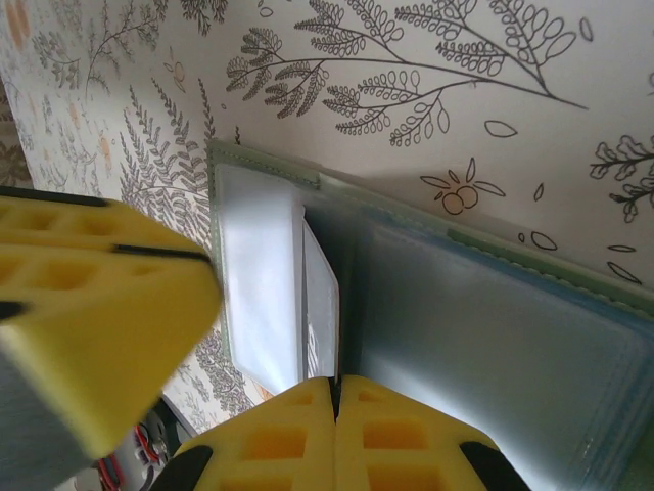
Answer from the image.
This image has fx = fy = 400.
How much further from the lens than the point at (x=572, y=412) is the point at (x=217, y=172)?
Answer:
about 7.6 cm
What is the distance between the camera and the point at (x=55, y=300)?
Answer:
about 6.8 cm
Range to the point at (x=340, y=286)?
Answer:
about 11.8 cm
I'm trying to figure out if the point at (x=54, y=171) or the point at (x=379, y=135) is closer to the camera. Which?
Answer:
the point at (x=379, y=135)
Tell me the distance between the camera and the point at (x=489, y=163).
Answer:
about 8.1 cm
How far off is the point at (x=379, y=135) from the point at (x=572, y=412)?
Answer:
about 7.4 cm
